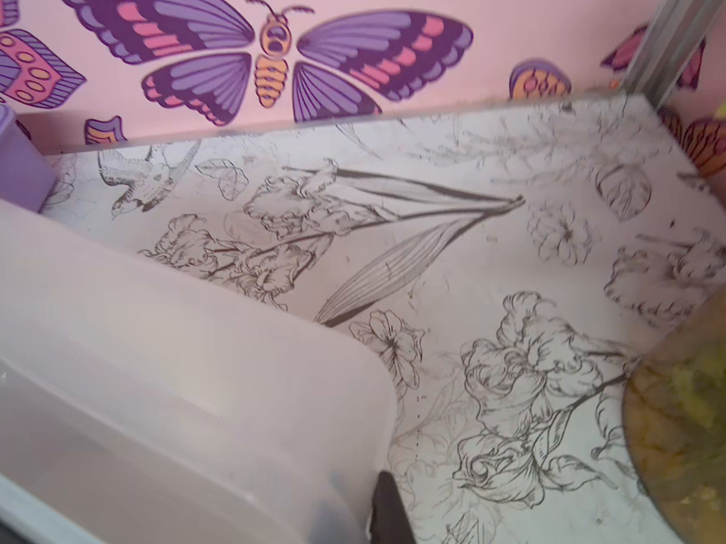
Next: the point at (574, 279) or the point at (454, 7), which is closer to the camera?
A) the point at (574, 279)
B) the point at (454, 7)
A

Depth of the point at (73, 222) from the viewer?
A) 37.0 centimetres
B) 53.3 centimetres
A

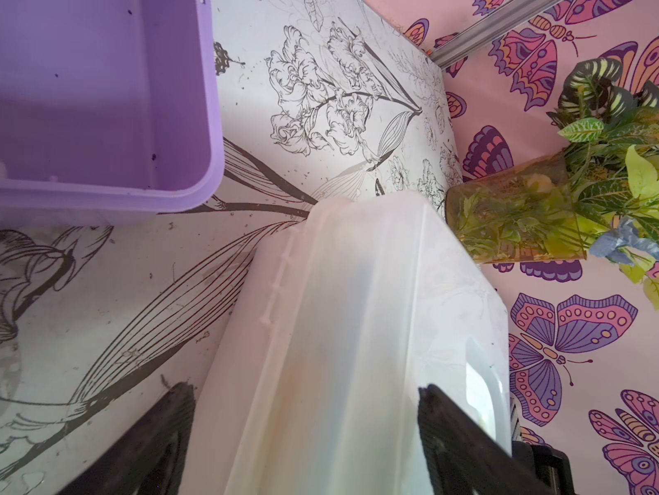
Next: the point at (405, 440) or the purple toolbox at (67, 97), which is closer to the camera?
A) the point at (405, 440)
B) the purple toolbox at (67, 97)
A

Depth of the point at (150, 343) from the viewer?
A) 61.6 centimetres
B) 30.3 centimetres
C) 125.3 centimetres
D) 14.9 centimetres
D

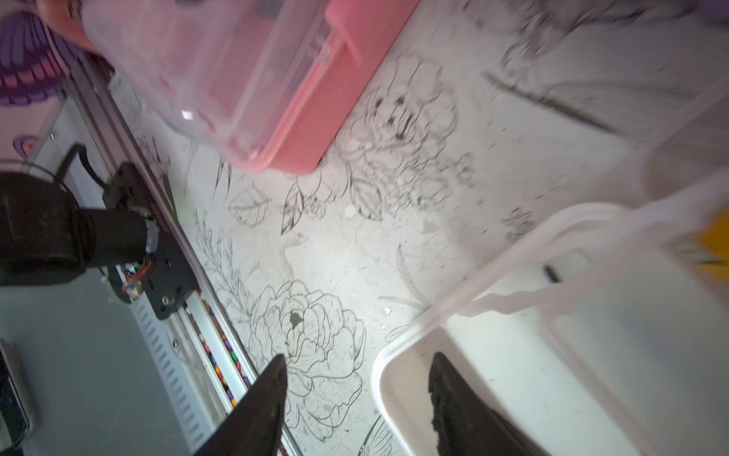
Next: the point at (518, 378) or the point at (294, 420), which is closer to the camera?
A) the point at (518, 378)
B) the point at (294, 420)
A

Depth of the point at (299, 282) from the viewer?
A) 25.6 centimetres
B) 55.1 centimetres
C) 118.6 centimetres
A

